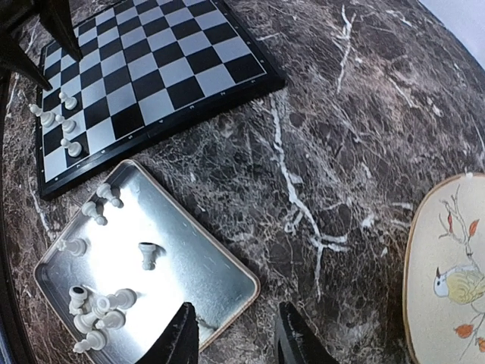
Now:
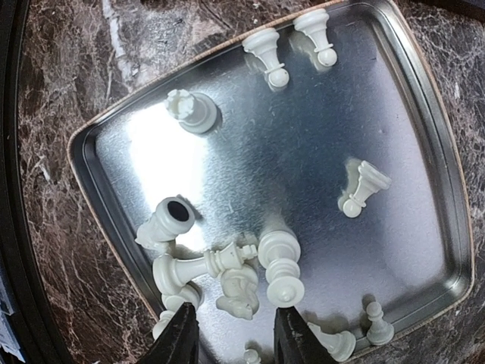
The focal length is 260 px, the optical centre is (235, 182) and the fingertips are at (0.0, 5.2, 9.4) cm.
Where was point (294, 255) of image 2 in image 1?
[127, 298]
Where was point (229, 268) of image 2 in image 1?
[105, 312]
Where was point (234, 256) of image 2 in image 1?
[104, 305]
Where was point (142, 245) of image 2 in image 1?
[72, 313]
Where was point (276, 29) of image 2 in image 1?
[92, 199]
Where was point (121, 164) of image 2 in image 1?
[58, 278]
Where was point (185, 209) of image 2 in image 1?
[81, 289]
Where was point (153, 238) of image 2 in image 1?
[74, 307]
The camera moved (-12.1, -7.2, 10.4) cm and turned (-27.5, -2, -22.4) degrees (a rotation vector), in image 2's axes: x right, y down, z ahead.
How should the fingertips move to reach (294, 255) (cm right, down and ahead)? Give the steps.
Match in image 1: (127, 298)
Lens distortion: too large to triangulate
Estimated depth ~ 10.7 cm
Right of the camera = (x - centre x) * depth / focal length = (294 - 235) * 10.7 / 260 = 2.4 cm
Down from the camera = (y - centre y) * depth / focal length = (255 - 182) * 10.7 / 260 = 3.0 cm
Offset = (right, down, depth) - fingertips = (2.4, 3.0, 10.7) - (0.0, 5.2, 9.4) = (2.4, -2.2, 1.3) cm
Between the fingers? no
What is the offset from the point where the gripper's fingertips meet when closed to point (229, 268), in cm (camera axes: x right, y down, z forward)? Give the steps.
Match in image 1: (105, 312)
Lens distortion: too large to triangulate
Estimated depth ~ 10.8 cm
Right of the camera = (x - centre x) * depth / focal length = (229 - 235) * 10.8 / 260 = -0.2 cm
Down from the camera = (y - centre y) * depth / focal length = (268 - 182) * 10.8 / 260 = 3.6 cm
Offset = (right, down, depth) - fingertips = (-0.2, 3.6, 10.8) - (0.0, 5.2, 9.4) = (-0.2, -1.6, 1.4) cm
Between the fingers? no
